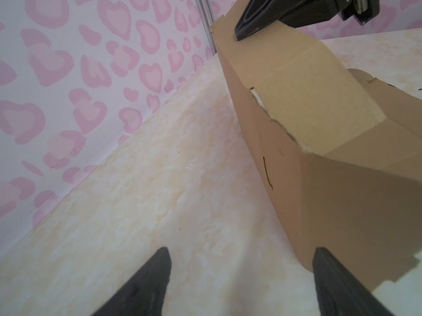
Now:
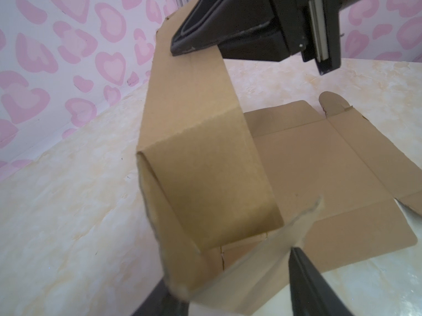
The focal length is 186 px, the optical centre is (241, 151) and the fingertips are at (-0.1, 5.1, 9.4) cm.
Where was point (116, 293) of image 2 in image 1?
[208, 258]
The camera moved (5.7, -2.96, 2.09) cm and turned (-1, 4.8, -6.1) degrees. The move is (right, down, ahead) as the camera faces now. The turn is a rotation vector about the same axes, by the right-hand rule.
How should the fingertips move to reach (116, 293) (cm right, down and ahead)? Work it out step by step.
Match in image 1: (208, 258)
Lens distortion: small
With the camera's turn undone = (208, 258) rotated by (1, -4.8, 6.1) degrees = (181, 251)
Disparity in x = 181 - 116 = 65 px
Pixels from centre = 181 - 241 = -60 px
Depth = (focal length * move right - pixels from centre * move ahead) / disparity = (186 * 5.7 - (-60) * 2.09) / 65 = (1060.2 - (-125.4)) / 65 = 1185.6 / 65 = 18.2 cm
Right of the camera: about -12.1 cm
Down from the camera: about 13.0 cm
Offset = (right, down, depth) - fingertips = (-12.1, 13.0, 18.2) - (-0.1, 5.1, 9.4) = (-12.0, 7.9, 8.8) cm
Between the fingers? no
